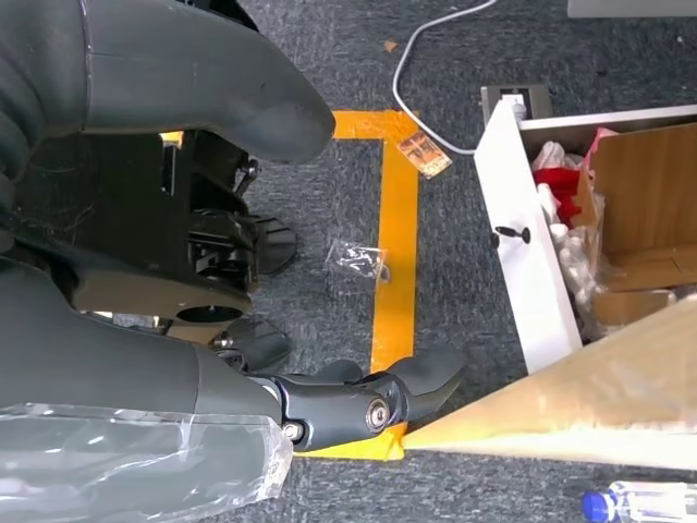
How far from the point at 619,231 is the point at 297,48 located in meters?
0.710

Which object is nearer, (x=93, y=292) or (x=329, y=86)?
(x=93, y=292)

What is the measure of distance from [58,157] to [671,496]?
775 mm

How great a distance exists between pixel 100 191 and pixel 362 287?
561 millimetres

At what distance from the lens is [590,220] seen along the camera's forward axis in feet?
2.050

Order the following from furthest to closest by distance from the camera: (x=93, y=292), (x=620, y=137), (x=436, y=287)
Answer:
1. (x=436, y=287)
2. (x=620, y=137)
3. (x=93, y=292)

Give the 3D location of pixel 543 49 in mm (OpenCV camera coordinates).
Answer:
(392, -426, 952)

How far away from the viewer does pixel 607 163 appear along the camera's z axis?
608mm

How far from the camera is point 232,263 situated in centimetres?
35.0

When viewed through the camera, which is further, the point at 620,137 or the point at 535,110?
the point at 535,110

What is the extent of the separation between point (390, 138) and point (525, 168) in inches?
11.35

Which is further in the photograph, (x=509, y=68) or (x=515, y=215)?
(x=509, y=68)

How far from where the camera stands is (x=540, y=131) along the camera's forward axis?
735 millimetres

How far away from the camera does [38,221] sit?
0.216 meters

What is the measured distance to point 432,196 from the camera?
839 mm

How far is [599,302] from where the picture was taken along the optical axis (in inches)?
24.26

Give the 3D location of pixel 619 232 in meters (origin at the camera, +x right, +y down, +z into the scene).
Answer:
(0.369, -0.039, 0.646)

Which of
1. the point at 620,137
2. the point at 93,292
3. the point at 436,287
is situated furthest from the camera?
the point at 436,287

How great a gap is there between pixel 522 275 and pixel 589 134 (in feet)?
0.858

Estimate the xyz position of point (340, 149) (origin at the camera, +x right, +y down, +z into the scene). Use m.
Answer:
(-0.016, -0.209, 0.881)

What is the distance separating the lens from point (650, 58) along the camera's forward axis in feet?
3.076

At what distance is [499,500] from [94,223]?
0.649 metres

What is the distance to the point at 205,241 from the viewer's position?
0.329 meters
